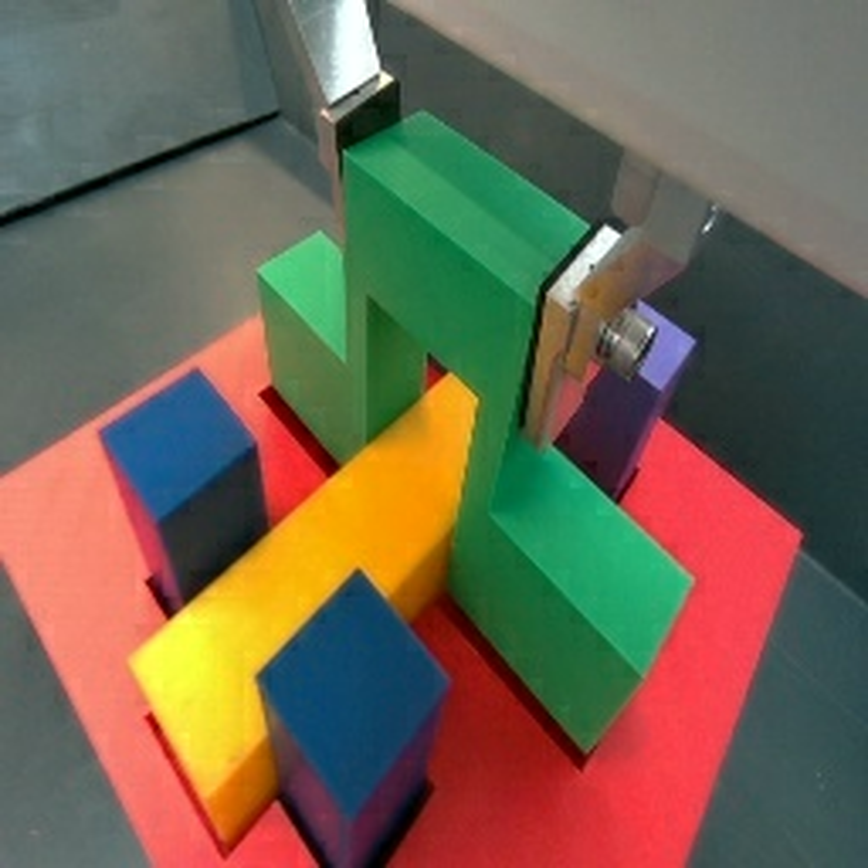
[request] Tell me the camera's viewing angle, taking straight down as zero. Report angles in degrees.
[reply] 43
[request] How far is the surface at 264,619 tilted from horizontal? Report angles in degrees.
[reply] 1
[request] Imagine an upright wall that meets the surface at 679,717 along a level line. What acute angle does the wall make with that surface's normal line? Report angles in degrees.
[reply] 2
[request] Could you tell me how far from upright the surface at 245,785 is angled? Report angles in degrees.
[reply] 1
